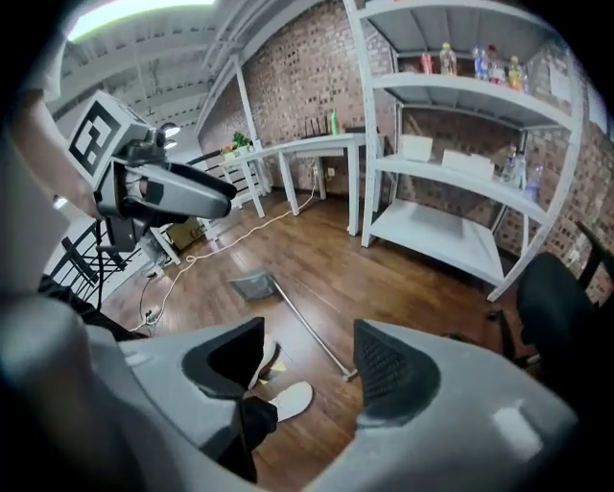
Say whether the surface at (265, 141) sits closer to the lens than the surface at (340, 140) does.
No

